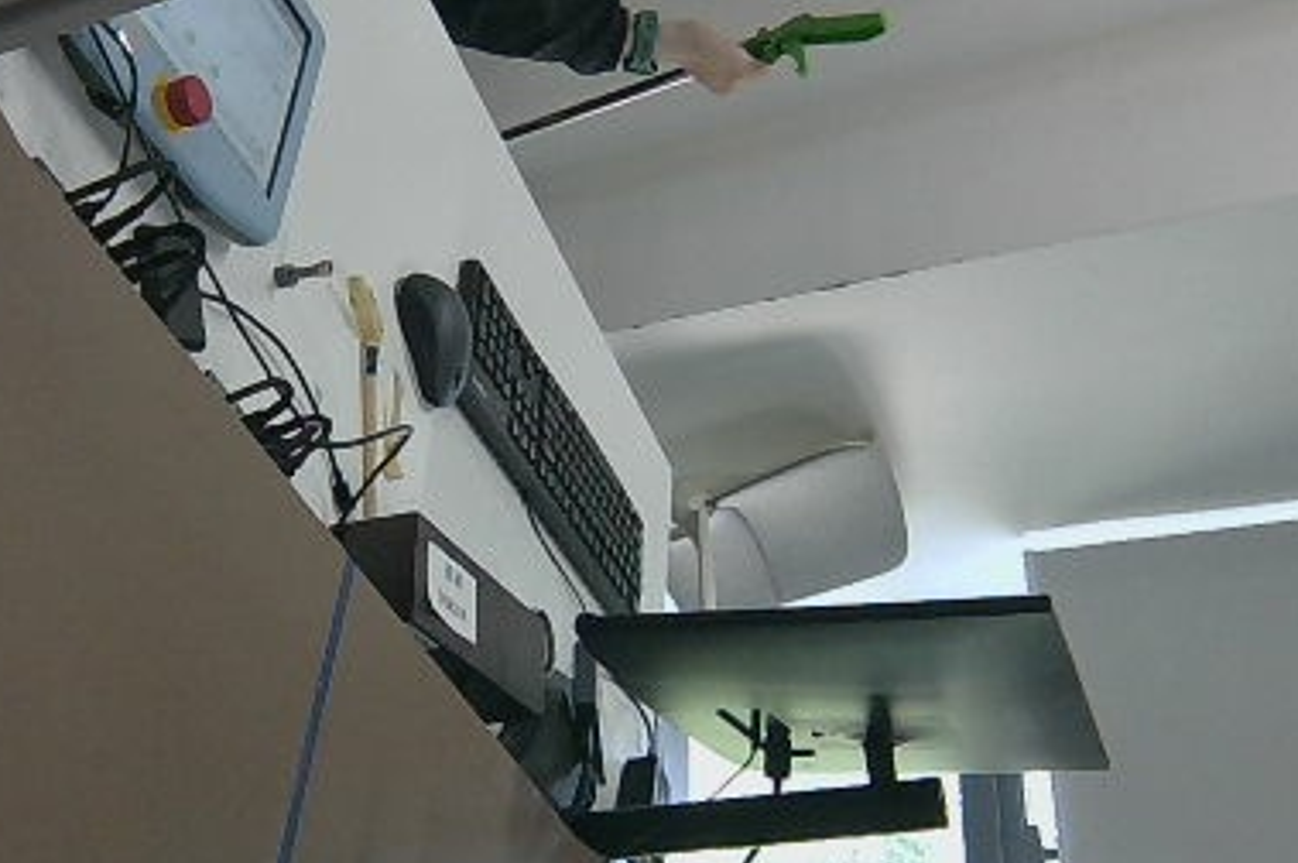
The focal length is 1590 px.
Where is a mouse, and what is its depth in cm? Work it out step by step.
Position in the image: (429, 309)
Endpoints: (420, 274), (457, 399)
Size in pixels = √((457 - 420)² + (399 - 274)²) = 130 px
True size ≈ 10.5 cm
Distance from the camera = focal length · true size / size in pixels = 1590 · 10.5 / 130 = 128.4 cm
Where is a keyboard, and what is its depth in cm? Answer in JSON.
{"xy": [515, 402], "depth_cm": 140.9}
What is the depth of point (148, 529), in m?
0.724
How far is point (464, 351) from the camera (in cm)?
128.5
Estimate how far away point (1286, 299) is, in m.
2.310
